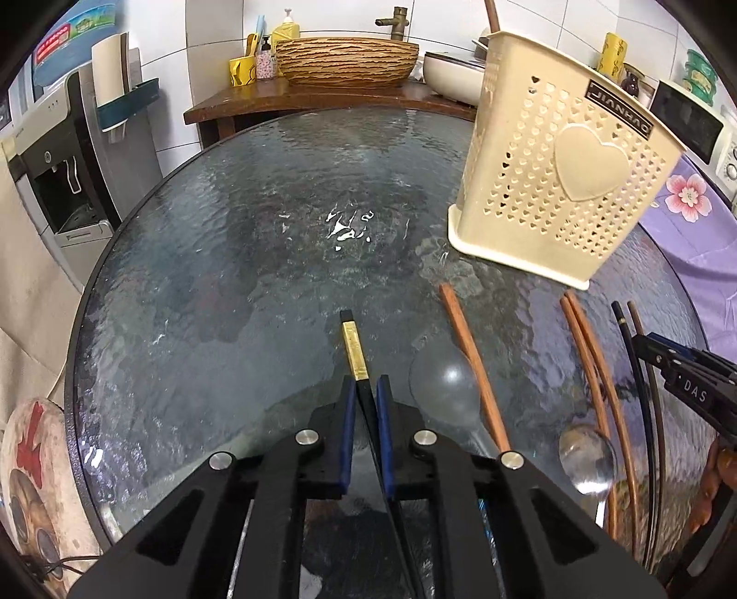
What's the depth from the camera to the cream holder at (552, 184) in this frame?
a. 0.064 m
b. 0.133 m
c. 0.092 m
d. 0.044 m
b
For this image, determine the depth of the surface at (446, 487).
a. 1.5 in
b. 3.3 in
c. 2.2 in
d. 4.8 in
c
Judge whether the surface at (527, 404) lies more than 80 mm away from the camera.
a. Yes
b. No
a
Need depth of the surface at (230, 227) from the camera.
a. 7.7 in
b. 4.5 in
a
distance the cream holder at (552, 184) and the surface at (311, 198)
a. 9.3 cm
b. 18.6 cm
b
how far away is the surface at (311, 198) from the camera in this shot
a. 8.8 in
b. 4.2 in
a
